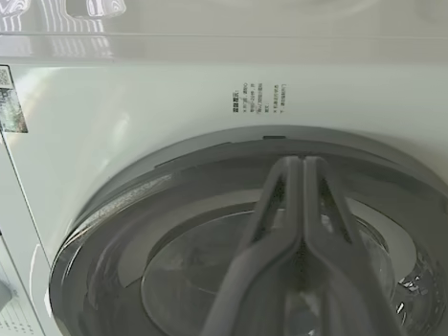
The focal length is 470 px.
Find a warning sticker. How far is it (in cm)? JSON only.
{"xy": [257, 99], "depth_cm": 41.9}
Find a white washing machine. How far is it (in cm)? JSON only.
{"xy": [92, 87], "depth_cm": 40.0}
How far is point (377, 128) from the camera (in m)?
0.44
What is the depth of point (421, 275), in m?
0.54
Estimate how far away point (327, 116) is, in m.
0.43
